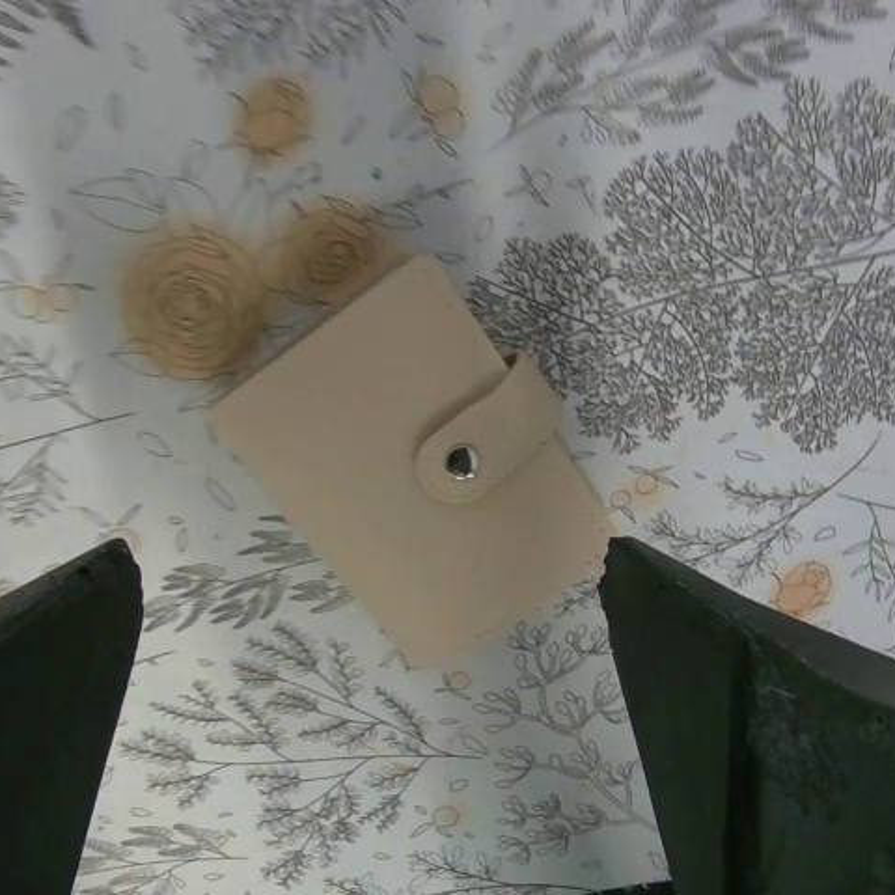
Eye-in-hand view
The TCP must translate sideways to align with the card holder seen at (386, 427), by 0.004 meters right.
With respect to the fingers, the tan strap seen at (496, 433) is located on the right.
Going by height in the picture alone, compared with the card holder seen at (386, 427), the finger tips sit lower.
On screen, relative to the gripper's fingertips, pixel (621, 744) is lower.
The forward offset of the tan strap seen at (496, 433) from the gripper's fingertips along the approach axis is 0.066 meters.
